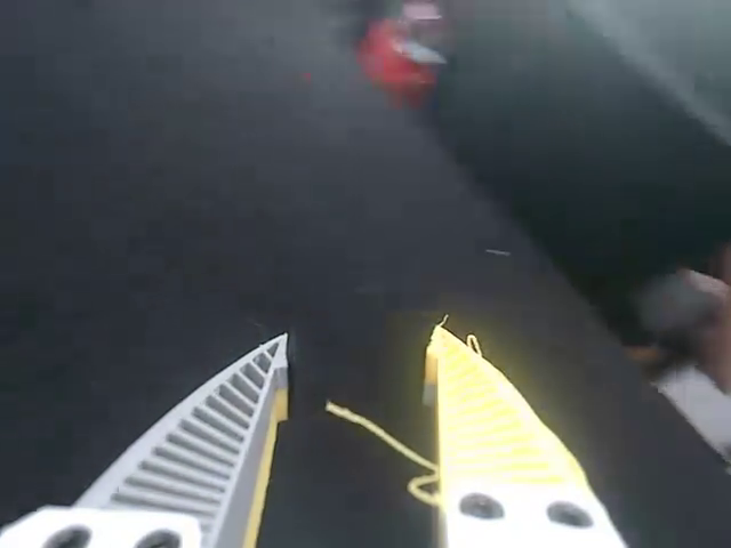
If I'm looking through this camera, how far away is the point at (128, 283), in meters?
0.254 meters
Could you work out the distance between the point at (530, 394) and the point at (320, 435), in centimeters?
16.2 centimeters
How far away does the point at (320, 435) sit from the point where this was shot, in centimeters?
25.6 centimeters
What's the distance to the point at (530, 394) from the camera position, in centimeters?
34.6 centimeters
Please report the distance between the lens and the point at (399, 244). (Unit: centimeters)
36.9 centimeters
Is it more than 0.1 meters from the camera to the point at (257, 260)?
Yes
